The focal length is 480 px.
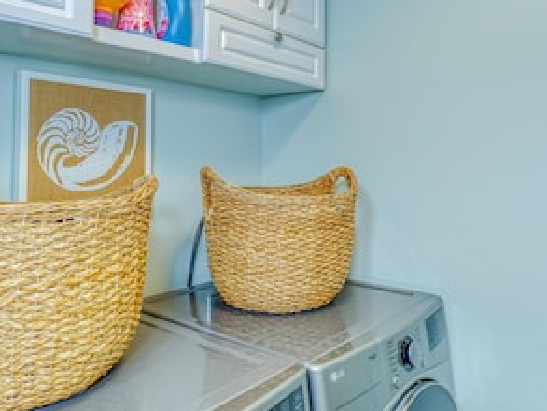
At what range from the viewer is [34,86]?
3.82ft

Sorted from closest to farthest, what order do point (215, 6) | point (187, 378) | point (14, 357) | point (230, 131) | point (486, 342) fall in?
point (14, 357)
point (187, 378)
point (215, 6)
point (486, 342)
point (230, 131)

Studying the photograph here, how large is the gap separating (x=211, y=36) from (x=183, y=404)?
0.86 m

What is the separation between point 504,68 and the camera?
1.35 m

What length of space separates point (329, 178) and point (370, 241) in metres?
0.28

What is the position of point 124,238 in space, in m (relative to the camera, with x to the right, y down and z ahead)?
(-0.26, 0.05, 0.83)

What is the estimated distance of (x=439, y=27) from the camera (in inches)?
56.7

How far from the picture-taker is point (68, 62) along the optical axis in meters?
1.24

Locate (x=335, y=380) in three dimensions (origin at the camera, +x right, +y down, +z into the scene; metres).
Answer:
(0.11, 0.33, 0.99)

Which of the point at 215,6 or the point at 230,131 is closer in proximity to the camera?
the point at 215,6

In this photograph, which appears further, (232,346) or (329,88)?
(329,88)

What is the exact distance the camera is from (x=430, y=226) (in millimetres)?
1521

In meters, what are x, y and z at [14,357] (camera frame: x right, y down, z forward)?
(-0.39, 0.22, 0.73)

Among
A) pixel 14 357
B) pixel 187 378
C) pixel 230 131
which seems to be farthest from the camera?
pixel 230 131

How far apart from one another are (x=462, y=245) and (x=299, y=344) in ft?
2.12

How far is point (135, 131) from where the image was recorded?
1.41 metres

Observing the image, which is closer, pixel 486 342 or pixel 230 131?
pixel 486 342

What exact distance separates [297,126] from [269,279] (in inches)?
28.1

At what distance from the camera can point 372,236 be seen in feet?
5.40

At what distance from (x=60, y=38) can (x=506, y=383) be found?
4.76 feet

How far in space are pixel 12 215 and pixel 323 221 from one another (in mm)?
775

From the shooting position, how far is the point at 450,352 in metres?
1.51

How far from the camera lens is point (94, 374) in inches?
33.0
